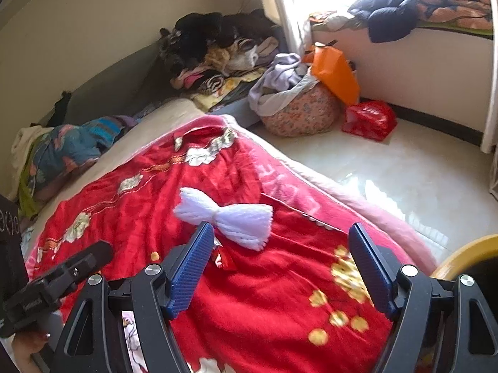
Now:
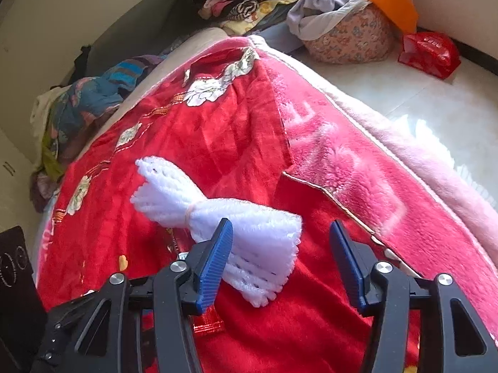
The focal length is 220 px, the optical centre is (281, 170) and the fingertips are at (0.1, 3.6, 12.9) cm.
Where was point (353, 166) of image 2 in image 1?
[294, 191]
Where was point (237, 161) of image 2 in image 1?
[233, 194]
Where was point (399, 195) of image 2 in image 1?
[317, 201]
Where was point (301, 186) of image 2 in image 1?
[271, 199]
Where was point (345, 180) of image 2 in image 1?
[290, 197]
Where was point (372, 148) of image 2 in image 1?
[304, 184]
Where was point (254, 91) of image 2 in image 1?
[238, 158]
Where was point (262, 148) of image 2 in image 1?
[249, 186]
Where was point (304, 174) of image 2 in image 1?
[271, 196]
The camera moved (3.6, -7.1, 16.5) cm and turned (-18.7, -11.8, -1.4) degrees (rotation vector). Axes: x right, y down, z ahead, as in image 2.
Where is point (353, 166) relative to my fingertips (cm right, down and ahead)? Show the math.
In image 1: (294, 191)
Lens distortion: small
Without the rotation = (294, 191) rotated by (18.7, 11.8, 1.4) degrees = (342, 118)
Parallax in y = 118 - 166 = -48 px
Pixels from centre = 118 - 170 = -52 px
Depth = (focal length × move down - pixels from centre × move ahead) / parallax = (220 × (-7.1) - (-52) × 16.5) / (-48) = (-1562 - (-858)) / (-48) = -704 / (-48) = 14.7 cm
Right of the camera = (x - centre x) × depth / focal length = (353 - 281) × 14.7 / 220 = 4.8 cm
Down from the camera = (y - centre y) × depth / focal length = (166 - 170) × 14.7 / 220 = -0.3 cm
Offset = (right, down, depth) - fingertips = (4.8, -0.3, 14.7) - (0.1, 3.6, 12.9) = (4.7, -3.9, 1.8) cm
Would the fingertips close on that exact spot? no
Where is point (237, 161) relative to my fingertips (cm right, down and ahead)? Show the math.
In image 1: (233, 194)
Lens distortion: small
Without the rotation = (233, 194) rotated by (18.7, 11.8, 1.4) degrees = (279, 121)
Parallax in x = 279 - 237 = 42 px
Pixels from centre = 279 - 281 = -2 px
Depth = (focal length × move right - pixels from centre × move ahead) / parallax = (220 × 3.6 - (-2) × 16.5) / 42 = (792 - (-33)) / 42 = 825 / 42 = 19.6 cm
Right of the camera = (x - centre x) × depth / focal length = (237 - 281) × 19.6 / 220 = -3.9 cm
Down from the camera = (y - centre y) × depth / focal length = (161 - 170) × 19.6 / 220 = -0.8 cm
Offset = (right, down, depth) - fingertips = (-3.9, -0.8, 19.6) - (0.1, 3.6, 12.9) = (-4.0, -4.4, 6.7) cm
Would the fingertips close on that exact spot? no
